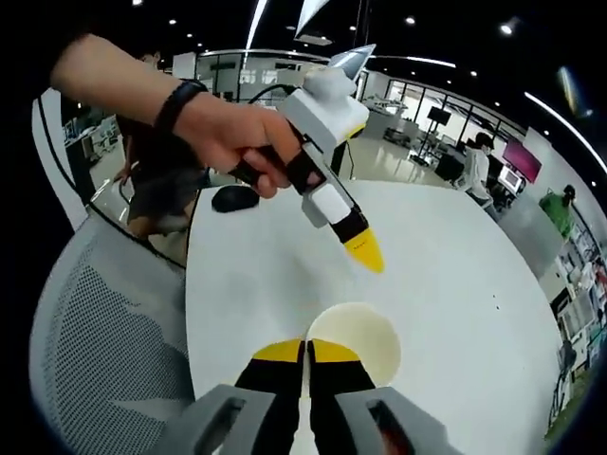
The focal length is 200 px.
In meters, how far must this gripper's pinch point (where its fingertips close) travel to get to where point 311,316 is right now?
0.128

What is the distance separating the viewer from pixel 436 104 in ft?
11.442

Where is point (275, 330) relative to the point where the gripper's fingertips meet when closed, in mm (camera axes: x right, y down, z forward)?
(-47, 53, 101)

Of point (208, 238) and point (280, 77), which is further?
point (280, 77)

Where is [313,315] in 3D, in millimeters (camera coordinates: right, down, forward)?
(12, 95, 251)

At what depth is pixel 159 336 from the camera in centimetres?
18.2

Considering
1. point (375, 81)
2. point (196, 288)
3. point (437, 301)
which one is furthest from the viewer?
point (375, 81)

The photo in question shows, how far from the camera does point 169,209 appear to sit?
0.699 m

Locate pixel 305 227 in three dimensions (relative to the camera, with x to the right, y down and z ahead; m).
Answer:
(0.003, -0.029, 0.372)

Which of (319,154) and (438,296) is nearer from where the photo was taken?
(319,154)

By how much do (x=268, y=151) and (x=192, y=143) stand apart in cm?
7.8

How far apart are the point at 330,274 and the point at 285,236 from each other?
0.346ft

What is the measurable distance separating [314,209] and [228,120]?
0.111 meters

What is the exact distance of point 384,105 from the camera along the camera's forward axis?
3.645 m

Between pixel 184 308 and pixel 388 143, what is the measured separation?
542.0cm

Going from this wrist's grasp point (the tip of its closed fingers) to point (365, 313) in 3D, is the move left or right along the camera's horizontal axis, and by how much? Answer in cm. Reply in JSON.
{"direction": "right", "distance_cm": 3.9}

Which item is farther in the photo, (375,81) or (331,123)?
(375,81)

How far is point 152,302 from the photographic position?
19.5cm

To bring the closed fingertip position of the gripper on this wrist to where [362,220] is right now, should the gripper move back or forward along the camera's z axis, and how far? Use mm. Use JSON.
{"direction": "forward", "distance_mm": 38}

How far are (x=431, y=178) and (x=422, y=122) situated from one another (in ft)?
8.071

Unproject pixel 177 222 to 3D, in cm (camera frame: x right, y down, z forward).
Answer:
(-53.2, -8.9, 71.4)

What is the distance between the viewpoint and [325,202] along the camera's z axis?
0.156 meters

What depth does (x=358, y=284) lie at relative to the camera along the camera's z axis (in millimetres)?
296

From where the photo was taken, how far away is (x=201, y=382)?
0.531 ft

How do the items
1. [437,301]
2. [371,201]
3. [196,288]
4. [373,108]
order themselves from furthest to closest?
[373,108] → [371,201] → [437,301] → [196,288]

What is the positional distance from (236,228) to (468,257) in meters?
0.568

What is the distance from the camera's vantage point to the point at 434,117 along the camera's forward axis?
2.727m
